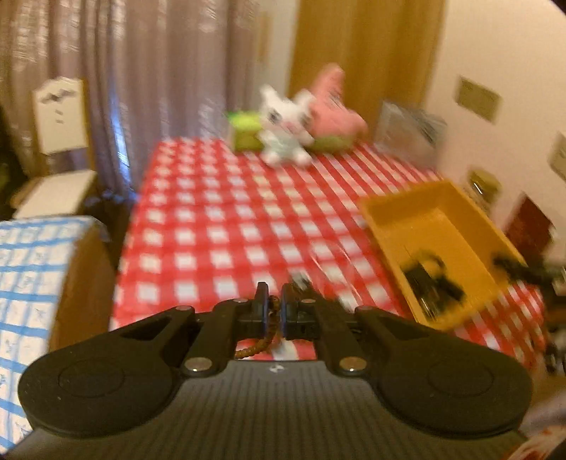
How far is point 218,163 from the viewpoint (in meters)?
0.595

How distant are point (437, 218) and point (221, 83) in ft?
4.300

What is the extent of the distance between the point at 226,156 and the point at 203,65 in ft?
3.165

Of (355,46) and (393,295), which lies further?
(355,46)

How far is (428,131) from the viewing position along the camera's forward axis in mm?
668

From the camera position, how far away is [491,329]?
305 mm

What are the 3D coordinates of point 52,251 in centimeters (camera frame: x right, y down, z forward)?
(-72.5, 8.9, 62.3)

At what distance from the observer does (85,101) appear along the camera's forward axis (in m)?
0.927

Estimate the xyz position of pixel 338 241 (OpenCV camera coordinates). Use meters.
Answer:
(0.106, 0.029, 0.445)

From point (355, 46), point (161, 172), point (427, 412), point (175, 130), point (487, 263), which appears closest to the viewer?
point (427, 412)

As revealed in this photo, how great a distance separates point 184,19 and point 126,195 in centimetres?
120.7

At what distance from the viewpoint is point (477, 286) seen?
336mm

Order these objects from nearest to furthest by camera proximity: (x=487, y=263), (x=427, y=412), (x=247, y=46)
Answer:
(x=427, y=412), (x=487, y=263), (x=247, y=46)

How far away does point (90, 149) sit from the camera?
1.072 meters

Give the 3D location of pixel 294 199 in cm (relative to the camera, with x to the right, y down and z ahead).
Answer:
(3.5, -4.9, 52.5)

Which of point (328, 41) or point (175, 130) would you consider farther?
point (175, 130)

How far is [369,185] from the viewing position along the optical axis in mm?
607

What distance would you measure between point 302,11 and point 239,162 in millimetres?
439

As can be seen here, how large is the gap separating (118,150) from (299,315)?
1.695 metres

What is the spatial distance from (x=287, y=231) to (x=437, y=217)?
307mm

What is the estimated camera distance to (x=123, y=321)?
0.901ft

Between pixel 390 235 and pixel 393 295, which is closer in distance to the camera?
pixel 393 295

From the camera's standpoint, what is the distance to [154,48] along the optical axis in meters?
1.070
